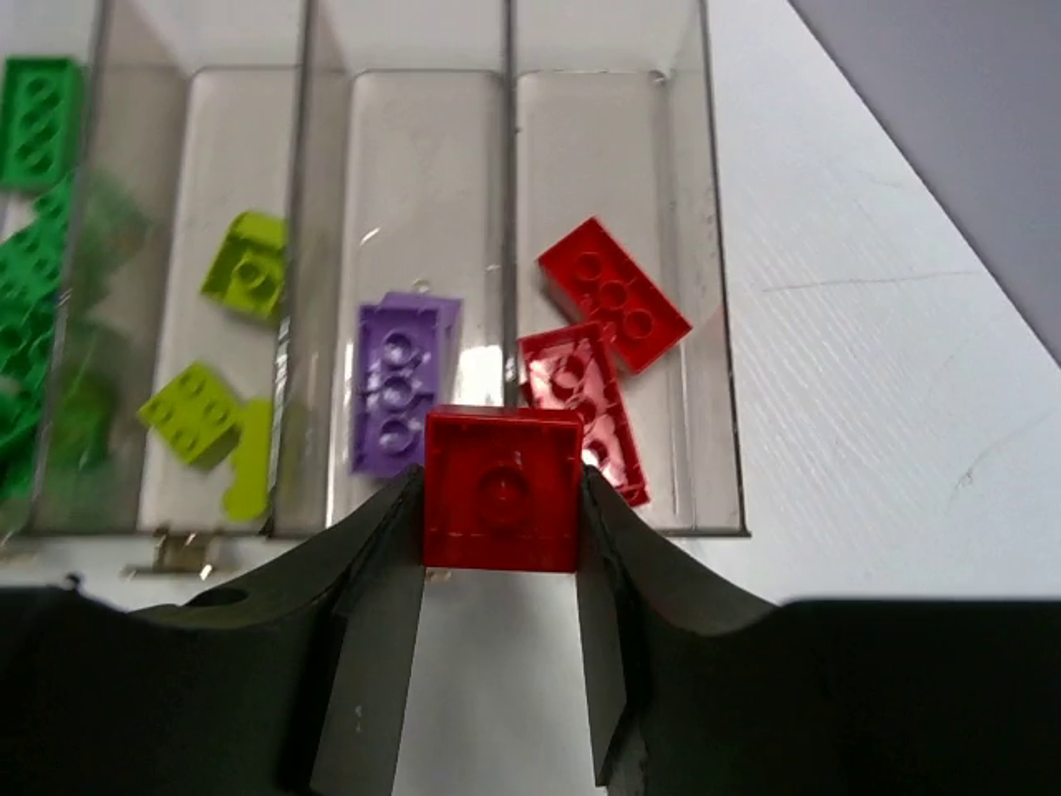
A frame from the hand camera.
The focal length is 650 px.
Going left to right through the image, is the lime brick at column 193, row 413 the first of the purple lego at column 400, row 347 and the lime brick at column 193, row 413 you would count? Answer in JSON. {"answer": "yes"}
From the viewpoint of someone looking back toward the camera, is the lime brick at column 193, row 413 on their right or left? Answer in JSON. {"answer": "right"}
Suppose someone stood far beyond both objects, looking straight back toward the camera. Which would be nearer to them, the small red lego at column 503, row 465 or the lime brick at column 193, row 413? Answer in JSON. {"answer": "the lime brick"}
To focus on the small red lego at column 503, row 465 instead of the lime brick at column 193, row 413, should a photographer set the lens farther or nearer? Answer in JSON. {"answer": "nearer"}
